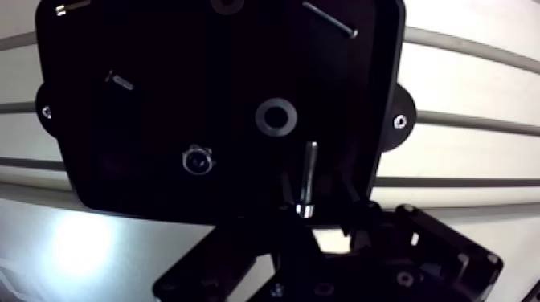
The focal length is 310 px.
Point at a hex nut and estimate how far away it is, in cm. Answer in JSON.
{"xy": [198, 159], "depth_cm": 17.9}
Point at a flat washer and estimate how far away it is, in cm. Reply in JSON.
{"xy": [276, 116], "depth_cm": 17.0}
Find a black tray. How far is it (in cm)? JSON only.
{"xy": [161, 96], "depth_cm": 16.4}
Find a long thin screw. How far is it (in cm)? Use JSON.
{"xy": [329, 18], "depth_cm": 14.1}
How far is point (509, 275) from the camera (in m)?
0.245
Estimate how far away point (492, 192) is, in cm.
20.3
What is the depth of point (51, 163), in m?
0.203
